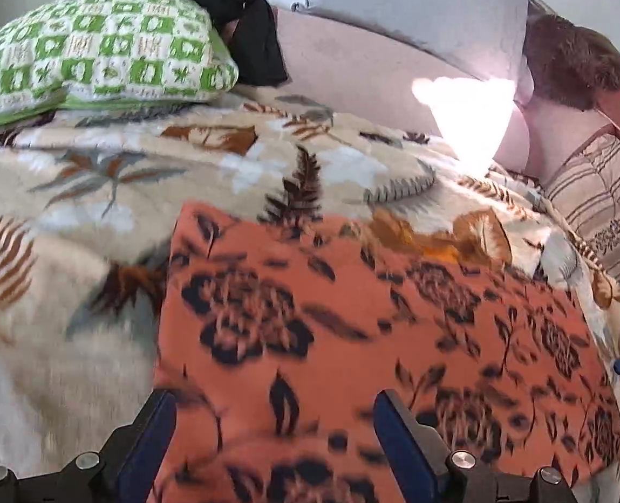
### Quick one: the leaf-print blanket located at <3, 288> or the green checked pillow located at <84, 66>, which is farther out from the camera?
The green checked pillow.

